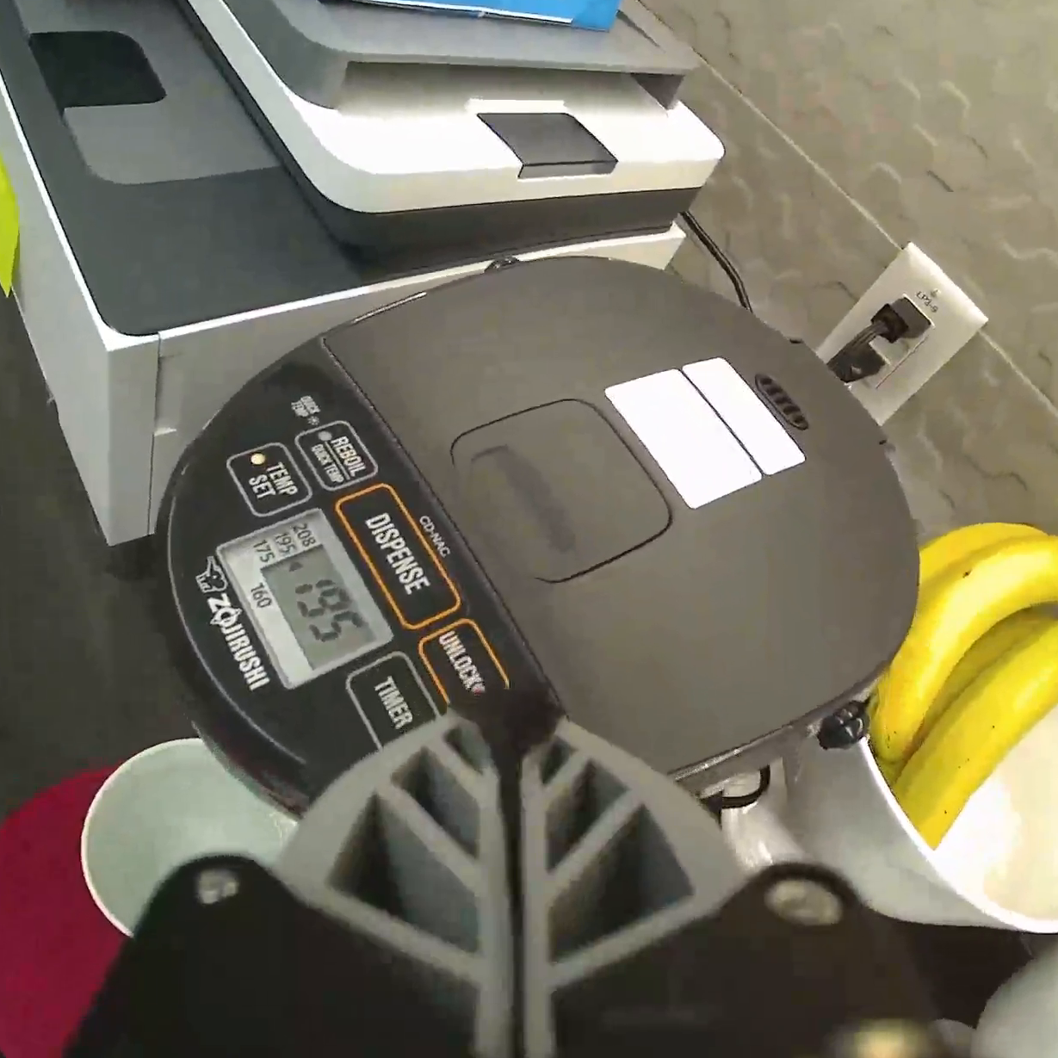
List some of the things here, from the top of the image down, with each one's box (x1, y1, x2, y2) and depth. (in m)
- yellow banana: [919, 523, 1043, 591]; 0.471 m
- white bowl: [80, 738, 296, 935]; 0.403 m

